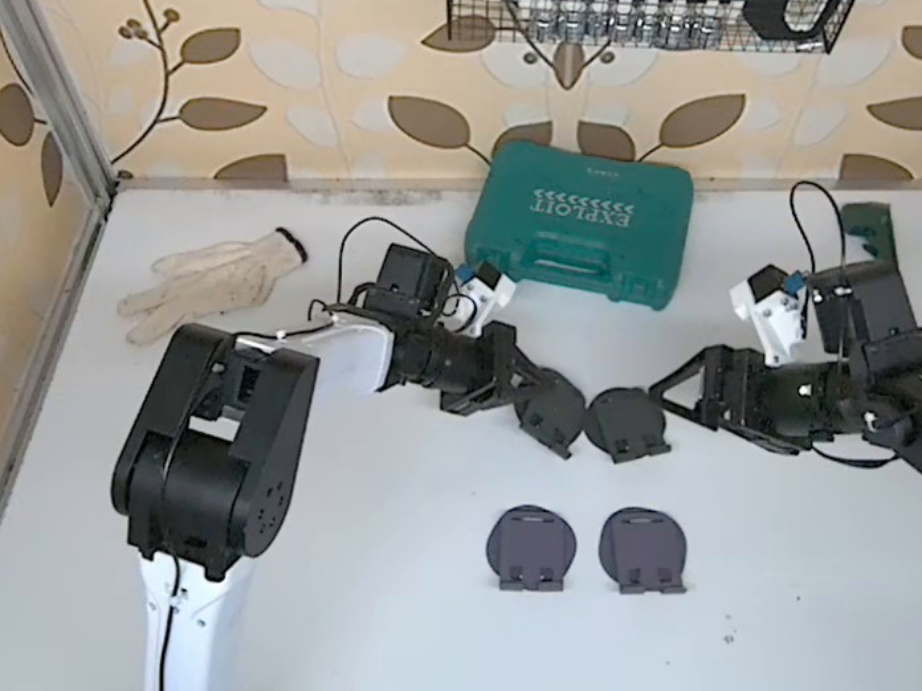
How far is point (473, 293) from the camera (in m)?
0.97
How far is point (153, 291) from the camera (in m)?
1.12
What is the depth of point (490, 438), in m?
0.97
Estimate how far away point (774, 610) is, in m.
0.88
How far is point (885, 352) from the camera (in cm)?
68.5
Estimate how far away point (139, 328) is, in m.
1.10
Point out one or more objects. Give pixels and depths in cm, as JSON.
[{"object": "white work glove", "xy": [211, 278], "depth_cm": 112.9}, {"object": "green plastic tool case", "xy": [574, 219], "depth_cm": 113.2}]
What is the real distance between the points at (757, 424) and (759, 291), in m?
0.12
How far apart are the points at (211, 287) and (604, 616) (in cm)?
56.8
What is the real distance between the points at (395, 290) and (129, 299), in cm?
41.3
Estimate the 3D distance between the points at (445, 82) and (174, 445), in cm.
64.5
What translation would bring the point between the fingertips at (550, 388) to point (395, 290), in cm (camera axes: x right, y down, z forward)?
-14.4, -10.1, -12.2
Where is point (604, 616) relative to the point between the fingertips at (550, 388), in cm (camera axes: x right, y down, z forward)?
4.6, 20.1, -9.0
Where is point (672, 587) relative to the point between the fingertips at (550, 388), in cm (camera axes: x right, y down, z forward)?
10.7, 17.0, -10.2
